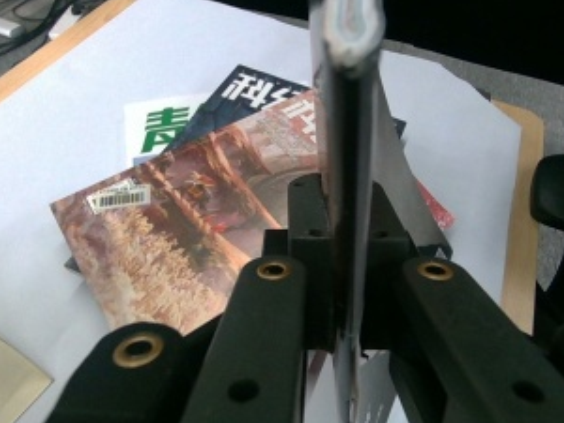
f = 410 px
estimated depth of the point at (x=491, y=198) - 14.4 in.
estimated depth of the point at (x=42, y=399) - 10.5 in.
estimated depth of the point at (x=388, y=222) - 3.6 in.
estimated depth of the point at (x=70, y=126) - 16.0 in.
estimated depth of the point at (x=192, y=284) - 11.0 in.
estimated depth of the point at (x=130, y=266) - 11.3 in.
